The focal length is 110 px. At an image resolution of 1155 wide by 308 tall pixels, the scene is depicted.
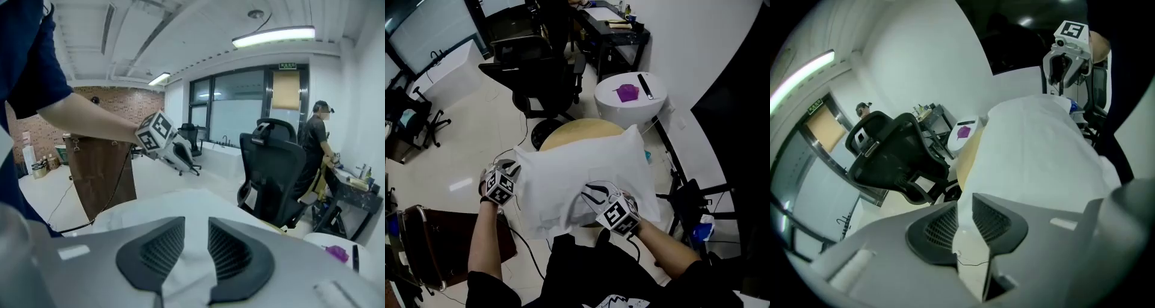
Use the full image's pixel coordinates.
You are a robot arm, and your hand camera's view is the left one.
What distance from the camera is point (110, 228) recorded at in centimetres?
19.3

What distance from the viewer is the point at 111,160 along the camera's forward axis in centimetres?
62.1

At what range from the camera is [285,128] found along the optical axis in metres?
0.513

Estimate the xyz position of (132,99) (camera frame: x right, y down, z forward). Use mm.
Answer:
(-2247, -2055, 3822)

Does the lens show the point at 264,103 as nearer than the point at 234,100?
Yes

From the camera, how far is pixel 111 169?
630 millimetres

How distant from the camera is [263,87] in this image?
2110 millimetres

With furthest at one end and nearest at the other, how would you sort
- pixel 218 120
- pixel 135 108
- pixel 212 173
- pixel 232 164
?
pixel 135 108
pixel 218 120
pixel 212 173
pixel 232 164

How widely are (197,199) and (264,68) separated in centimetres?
315.0

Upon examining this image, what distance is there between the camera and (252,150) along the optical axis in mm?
736

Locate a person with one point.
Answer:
(316, 147)

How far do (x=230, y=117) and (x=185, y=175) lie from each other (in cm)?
193.9

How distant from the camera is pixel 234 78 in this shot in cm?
262.6

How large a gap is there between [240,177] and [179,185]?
1.377m

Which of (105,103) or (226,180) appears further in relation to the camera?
(105,103)

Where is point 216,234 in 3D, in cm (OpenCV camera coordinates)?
(2.0, 6.8, 8.1)

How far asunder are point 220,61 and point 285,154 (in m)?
3.002

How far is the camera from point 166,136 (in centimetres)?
28.7
